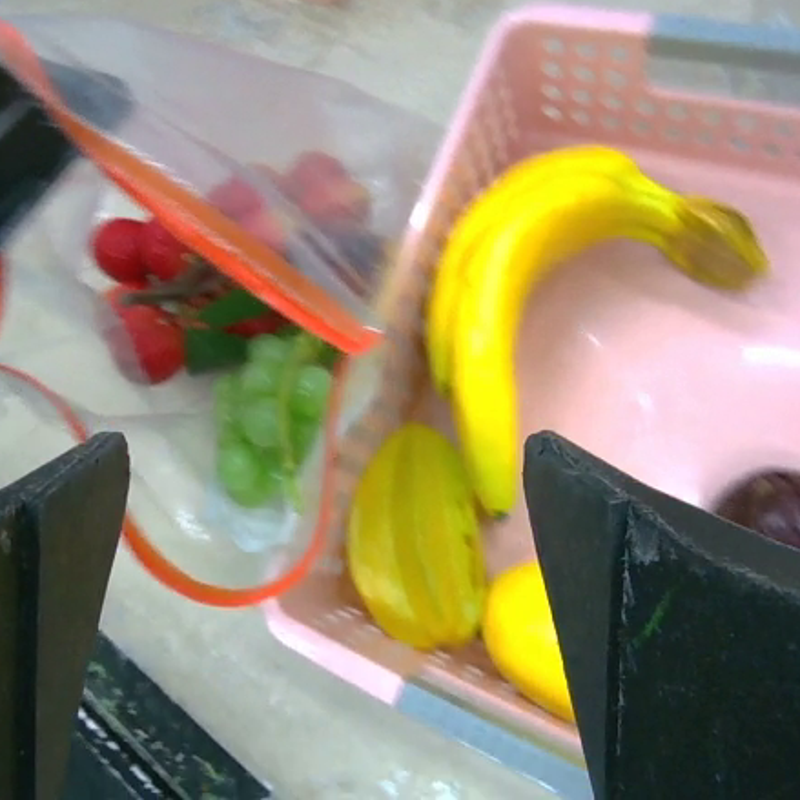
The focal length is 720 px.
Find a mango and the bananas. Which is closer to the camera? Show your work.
Mango: at (529, 636), depth ≈ 27.5 cm
Bananas: at (538, 272), depth ≈ 31.2 cm
Comparison: 27.5 < 31.2
Answer: mango
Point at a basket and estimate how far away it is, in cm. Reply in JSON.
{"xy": [757, 44], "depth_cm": 28.0}
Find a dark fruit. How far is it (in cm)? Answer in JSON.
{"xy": [784, 512], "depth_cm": 26.8}
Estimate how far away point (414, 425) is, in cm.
32.0
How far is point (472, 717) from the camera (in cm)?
24.9
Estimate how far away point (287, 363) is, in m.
0.271
